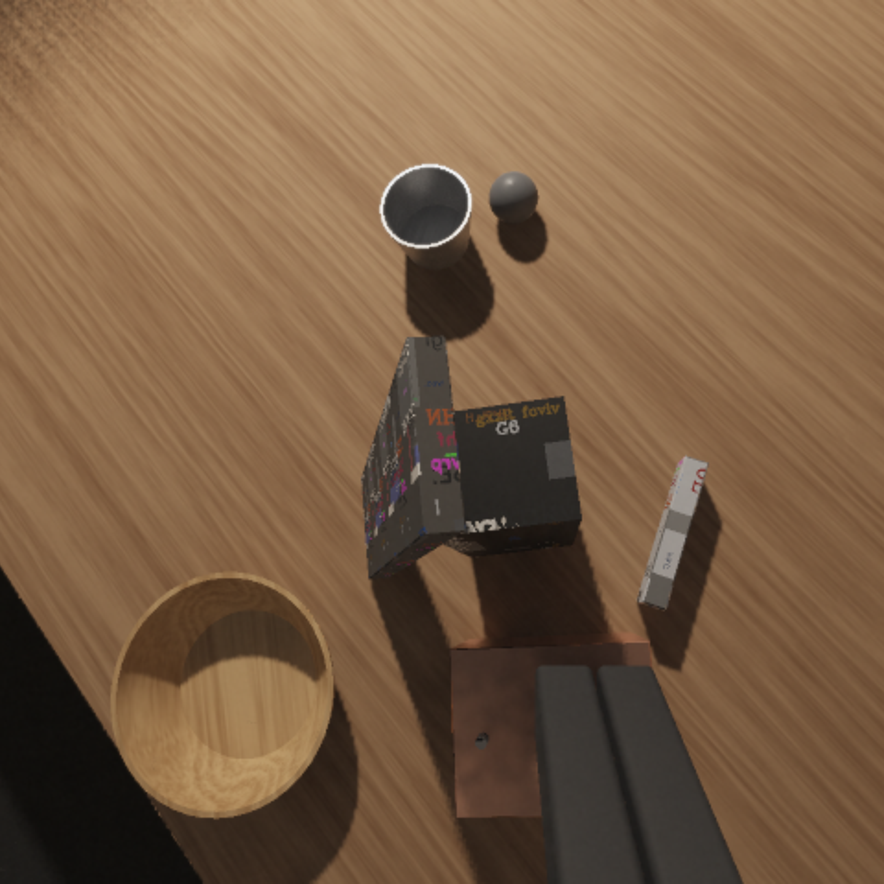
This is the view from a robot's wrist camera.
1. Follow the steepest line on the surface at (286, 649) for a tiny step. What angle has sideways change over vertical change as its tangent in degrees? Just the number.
90
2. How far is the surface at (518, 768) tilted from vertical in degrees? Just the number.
90
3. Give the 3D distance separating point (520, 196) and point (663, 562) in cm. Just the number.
20.5
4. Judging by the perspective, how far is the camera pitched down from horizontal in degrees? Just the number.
74
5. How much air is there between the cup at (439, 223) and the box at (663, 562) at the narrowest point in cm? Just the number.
16.2
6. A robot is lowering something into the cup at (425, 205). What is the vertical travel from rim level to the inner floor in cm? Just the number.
3.0
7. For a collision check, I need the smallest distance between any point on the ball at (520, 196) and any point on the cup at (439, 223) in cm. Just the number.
1.3
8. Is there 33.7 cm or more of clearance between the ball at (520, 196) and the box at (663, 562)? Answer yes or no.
No
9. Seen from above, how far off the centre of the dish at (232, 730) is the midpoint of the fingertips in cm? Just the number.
16.6
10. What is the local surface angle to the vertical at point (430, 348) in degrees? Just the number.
71
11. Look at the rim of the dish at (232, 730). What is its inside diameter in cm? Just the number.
10.4
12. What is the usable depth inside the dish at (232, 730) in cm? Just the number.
3.0
